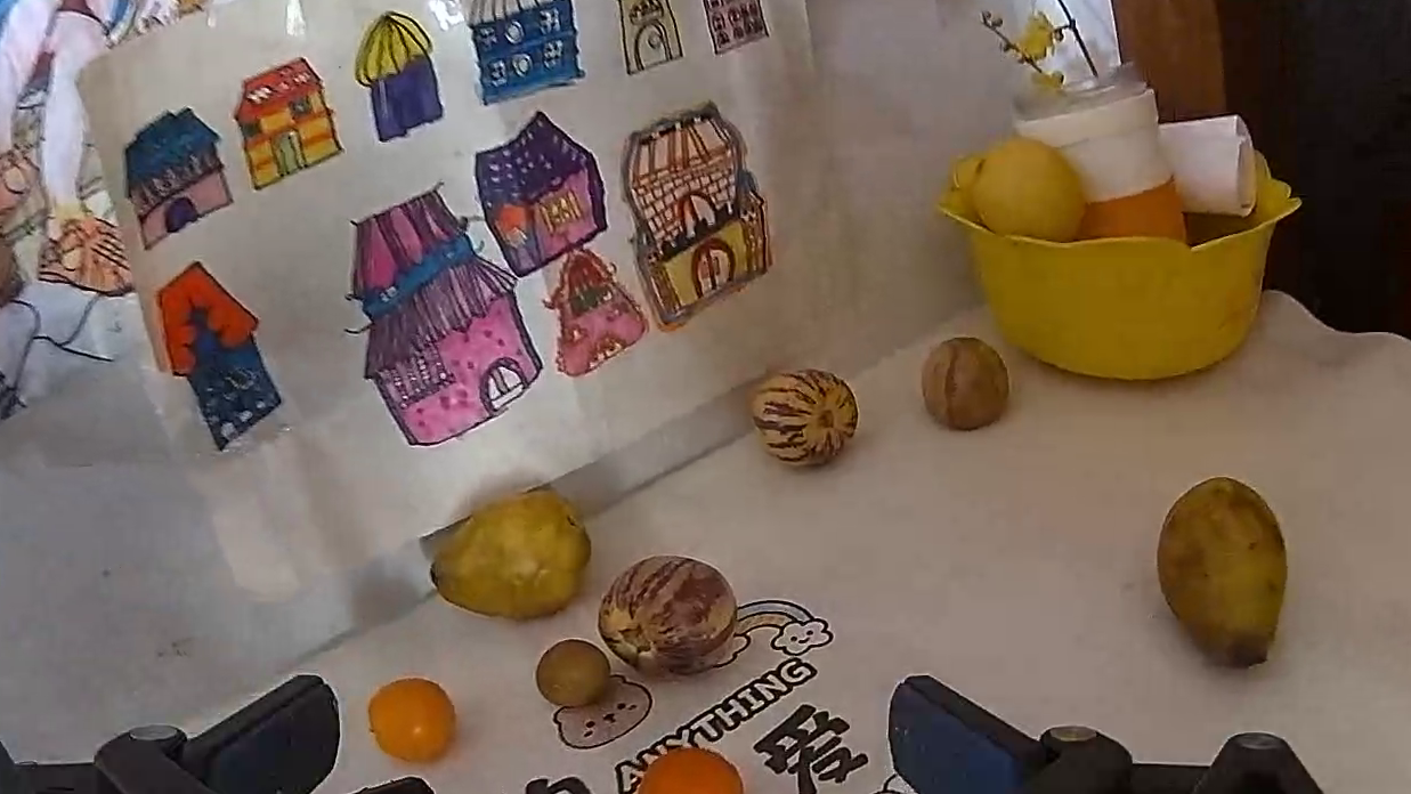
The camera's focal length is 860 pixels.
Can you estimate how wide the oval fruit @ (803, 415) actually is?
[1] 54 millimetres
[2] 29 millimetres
1
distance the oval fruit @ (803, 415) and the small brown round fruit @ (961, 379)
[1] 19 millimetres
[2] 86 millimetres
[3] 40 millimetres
2
